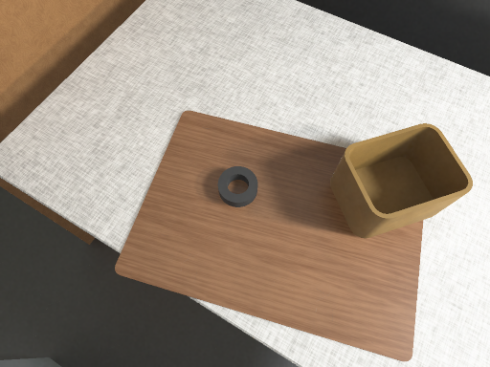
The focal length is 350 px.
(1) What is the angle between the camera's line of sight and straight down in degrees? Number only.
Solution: 25
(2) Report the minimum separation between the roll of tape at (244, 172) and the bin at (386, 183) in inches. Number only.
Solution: 4
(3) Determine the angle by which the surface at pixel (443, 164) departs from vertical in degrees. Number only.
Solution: 0
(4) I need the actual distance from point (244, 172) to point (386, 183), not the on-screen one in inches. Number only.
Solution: 8
